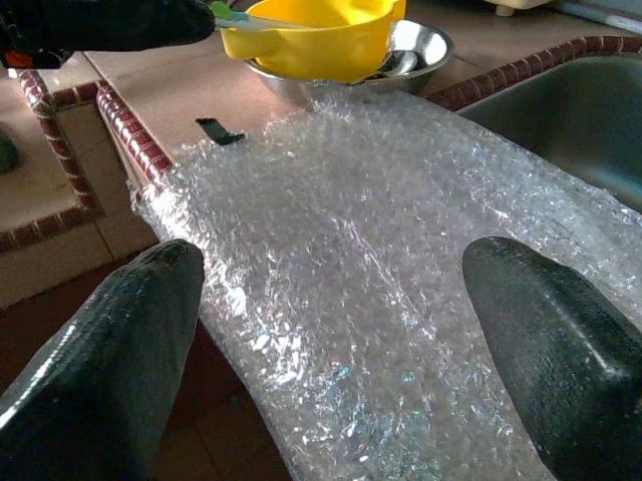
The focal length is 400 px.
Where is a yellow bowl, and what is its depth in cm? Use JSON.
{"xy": [342, 50], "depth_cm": 27.6}
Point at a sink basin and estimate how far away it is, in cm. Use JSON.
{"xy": [574, 114], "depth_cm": 45.7}
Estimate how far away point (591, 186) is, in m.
0.20
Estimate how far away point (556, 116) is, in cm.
45.6
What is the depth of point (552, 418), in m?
0.07
